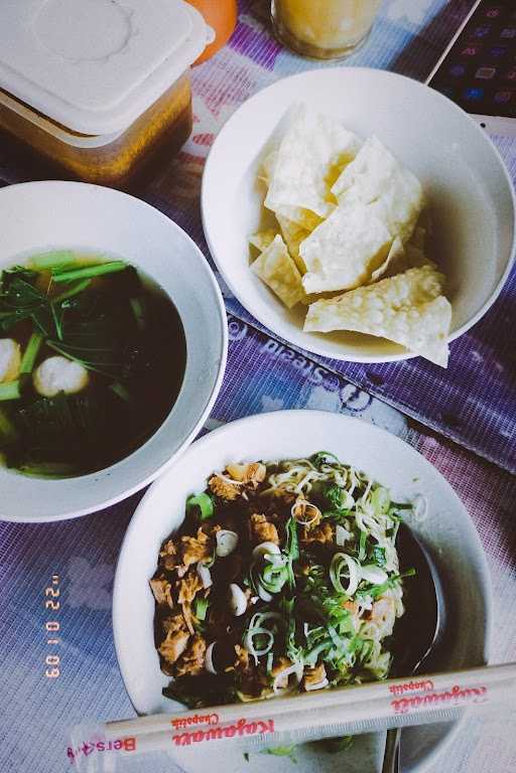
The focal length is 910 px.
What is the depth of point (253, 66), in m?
0.55
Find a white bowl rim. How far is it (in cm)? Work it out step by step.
Pixel: (351, 421)
Edges: (136, 508), (490, 587)
Span in the image = √((490 - 136)² + (587 - 508)²) = 363 px
Actual span ≈ 17.3 cm
Distance = focal length · actual span / span in the image = 910 · 17.3 / 363 = 43.4 cm
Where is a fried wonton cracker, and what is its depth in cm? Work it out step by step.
Pixel: (393, 312)
Edges: (308, 309), (450, 315)
Span in the image = √((450 - 308)² + (315 - 309)²) = 142 px
Actual span ≈ 7.0 cm
Distance = focal length · actual span / span in the image = 910 · 7.0 / 142 = 44.9 cm
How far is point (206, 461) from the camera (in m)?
0.46
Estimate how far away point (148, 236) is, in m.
0.47
